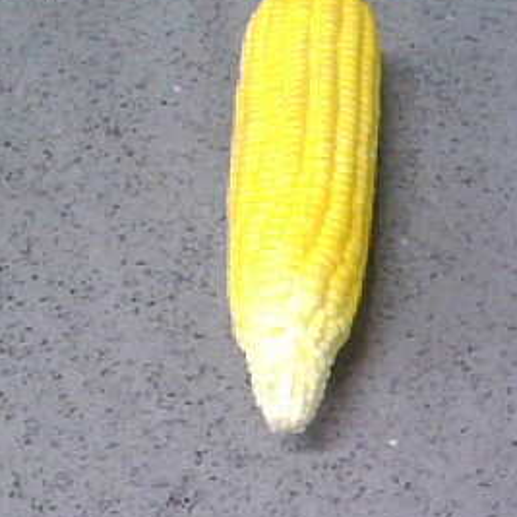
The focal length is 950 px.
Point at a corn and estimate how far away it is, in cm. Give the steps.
Location: (310, 74)
Endpoints: (229, 199), (370, 210)
Span in the image = √((370 − 229)² + (210 − 199)²) = 141 px
Actual span ≈ 4.5 cm
Depth = focal length × actual span / span in the image = 950 × 4.5 / 141 = 30.3 cm
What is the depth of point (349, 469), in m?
0.291
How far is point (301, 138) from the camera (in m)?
0.308
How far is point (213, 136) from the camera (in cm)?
37.2
